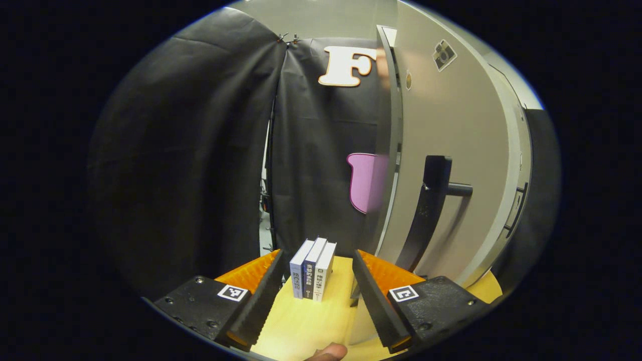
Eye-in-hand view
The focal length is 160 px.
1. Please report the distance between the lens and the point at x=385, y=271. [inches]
3.6 inches
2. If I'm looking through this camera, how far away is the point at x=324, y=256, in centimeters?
46.8 centimeters
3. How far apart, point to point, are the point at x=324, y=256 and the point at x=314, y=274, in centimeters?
7.6 centimeters
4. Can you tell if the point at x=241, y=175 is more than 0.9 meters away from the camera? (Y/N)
N
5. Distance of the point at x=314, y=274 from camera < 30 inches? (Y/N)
Y
